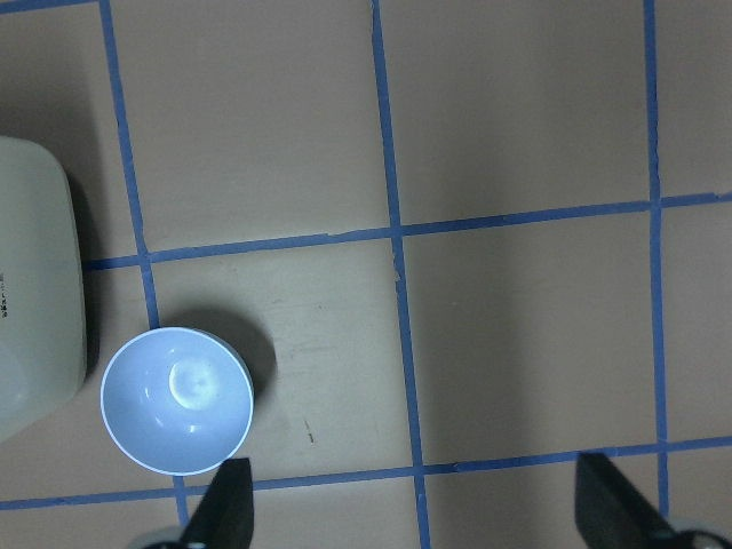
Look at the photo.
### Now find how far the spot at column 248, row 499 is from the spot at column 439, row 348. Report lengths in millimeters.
380 mm

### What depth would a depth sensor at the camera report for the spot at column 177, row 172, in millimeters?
490 mm

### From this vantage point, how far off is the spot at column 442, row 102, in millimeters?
479 mm

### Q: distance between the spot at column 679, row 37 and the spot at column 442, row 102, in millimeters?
218 mm

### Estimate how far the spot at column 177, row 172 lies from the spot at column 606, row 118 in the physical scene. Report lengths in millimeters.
394 mm

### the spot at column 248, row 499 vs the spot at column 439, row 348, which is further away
the spot at column 439, row 348

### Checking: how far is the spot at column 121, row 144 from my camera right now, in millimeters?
487 mm

